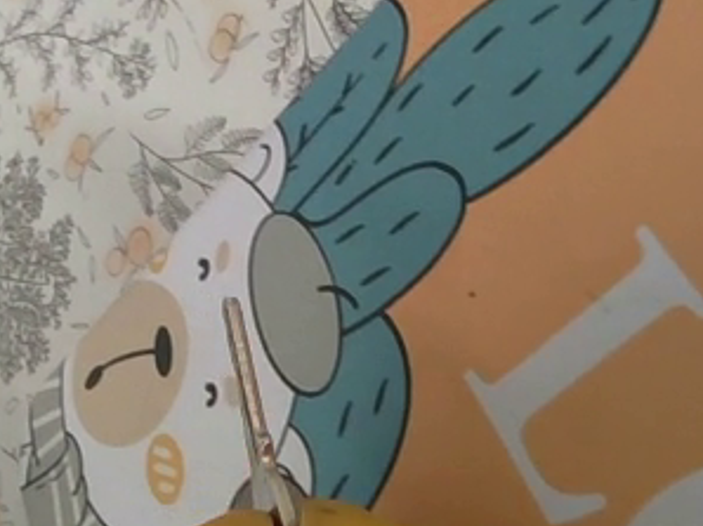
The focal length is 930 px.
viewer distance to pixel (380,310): 4 inches.
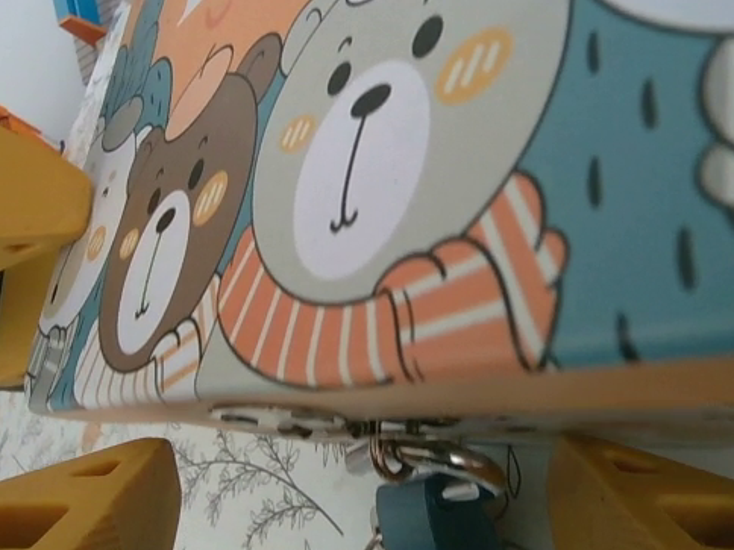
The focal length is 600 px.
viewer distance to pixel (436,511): 4 inches.
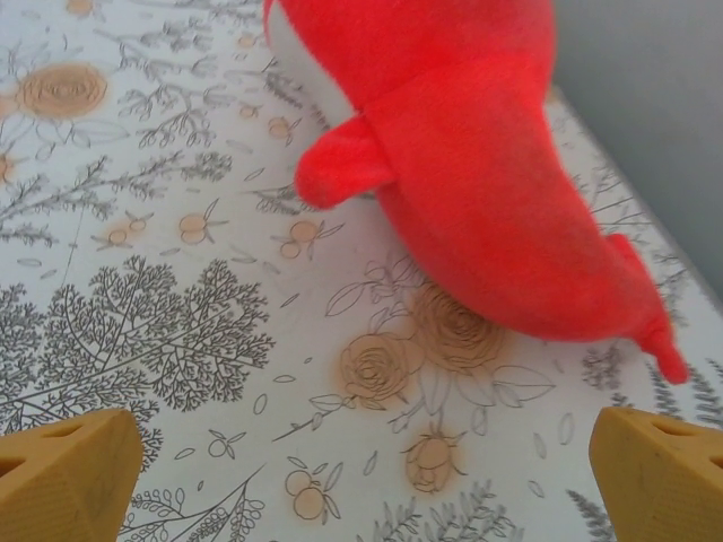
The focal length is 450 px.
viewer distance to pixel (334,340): 7 inches.
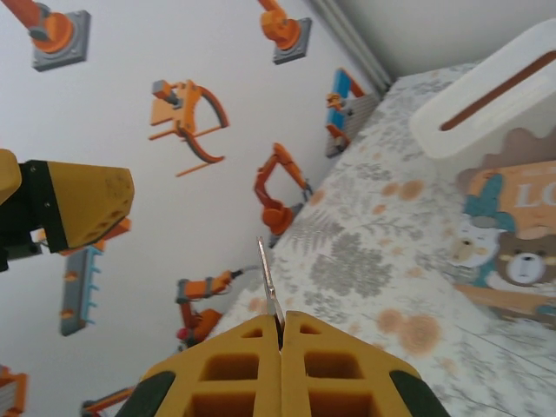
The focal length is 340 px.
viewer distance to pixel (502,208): 12 inches.
